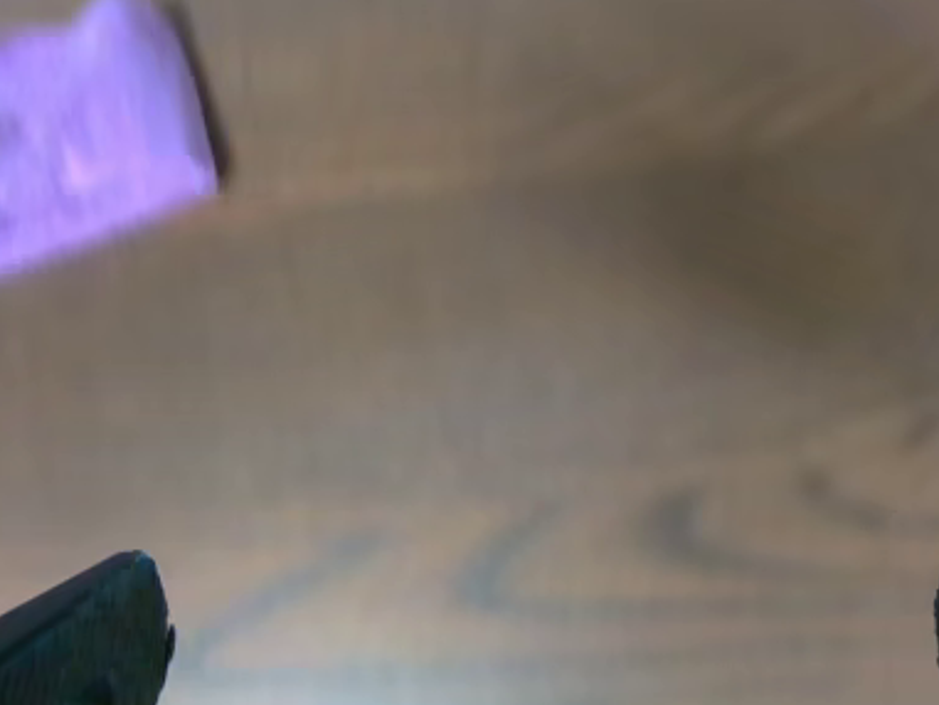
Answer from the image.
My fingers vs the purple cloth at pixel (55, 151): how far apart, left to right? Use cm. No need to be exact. 25 cm to the left
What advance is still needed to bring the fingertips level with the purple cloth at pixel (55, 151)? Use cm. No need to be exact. 33 cm
